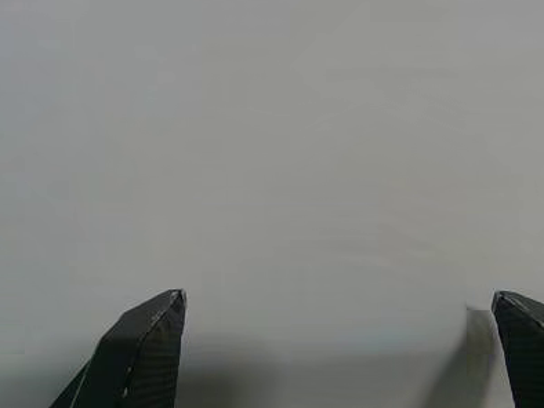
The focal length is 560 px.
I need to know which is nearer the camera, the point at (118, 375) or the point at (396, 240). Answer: point at (118, 375)
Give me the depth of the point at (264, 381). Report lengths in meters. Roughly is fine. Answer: 0.12
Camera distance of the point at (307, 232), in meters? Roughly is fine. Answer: 0.13
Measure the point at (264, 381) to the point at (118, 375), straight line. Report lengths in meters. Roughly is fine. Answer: 0.05
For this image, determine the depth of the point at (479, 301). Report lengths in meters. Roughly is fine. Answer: 0.12
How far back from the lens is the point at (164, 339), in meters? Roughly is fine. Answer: 0.10
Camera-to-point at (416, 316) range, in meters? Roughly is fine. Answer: 0.12
